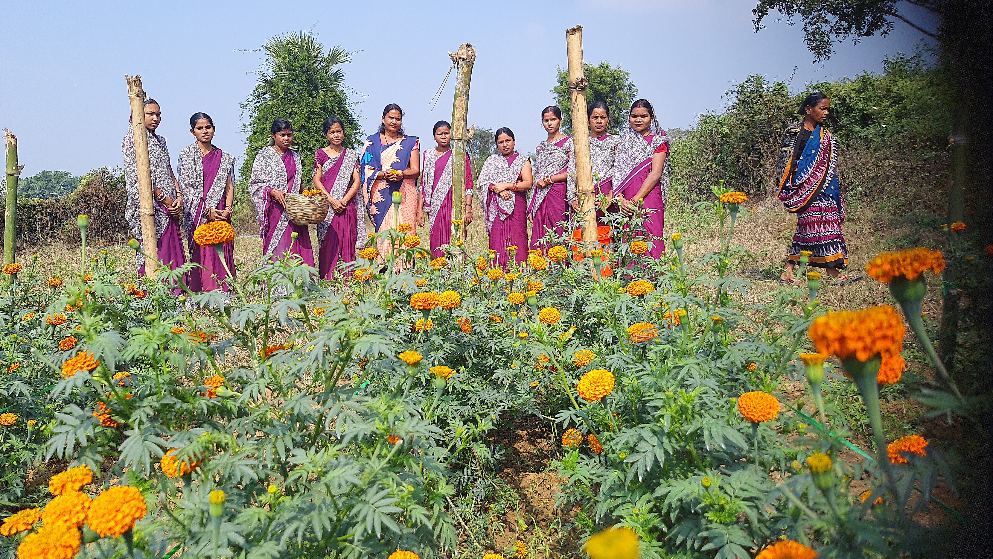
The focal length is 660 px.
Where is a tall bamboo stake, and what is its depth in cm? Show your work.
Pixel: (581, 138)
Edges: (573, 29), (597, 279)
Size in pixels = √((597 - 573)² + (279 - 29)²) = 251 px
True size ≈ 187.2 cm
Depth = focal length · true size / size in pixels = 660 · 187.2 / 251 = 492.2 cm
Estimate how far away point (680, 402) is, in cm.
257.7
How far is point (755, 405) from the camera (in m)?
2.35
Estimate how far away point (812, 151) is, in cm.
675.6
